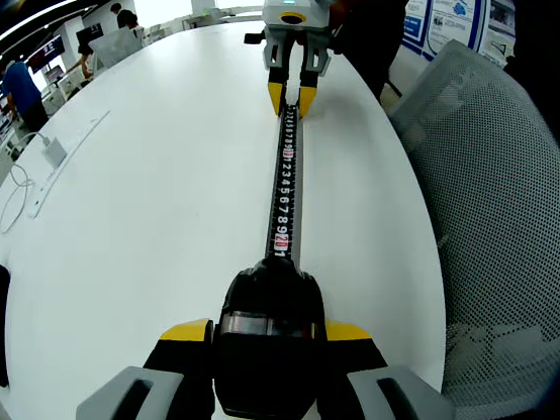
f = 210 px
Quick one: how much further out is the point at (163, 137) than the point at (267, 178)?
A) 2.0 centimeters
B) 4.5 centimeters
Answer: B
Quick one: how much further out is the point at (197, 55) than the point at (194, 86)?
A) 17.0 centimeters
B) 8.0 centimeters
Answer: A
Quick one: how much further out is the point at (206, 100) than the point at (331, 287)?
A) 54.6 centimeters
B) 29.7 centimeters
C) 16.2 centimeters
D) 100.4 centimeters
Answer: C
